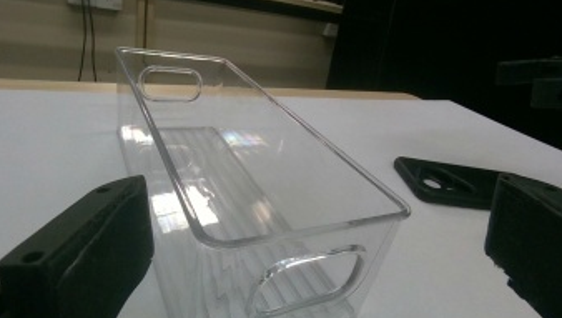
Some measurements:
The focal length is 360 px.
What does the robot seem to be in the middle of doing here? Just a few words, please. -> Possibly moving items on a table
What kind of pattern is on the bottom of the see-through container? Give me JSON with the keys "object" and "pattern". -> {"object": "clear container", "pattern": "parallel ridges or lines"}
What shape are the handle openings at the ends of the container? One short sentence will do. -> They are elongated ovals with rounded ends.
In this photo, does the surface at x=308, y=114 lie less than 30 cm from the point the shot was taken from? -> no
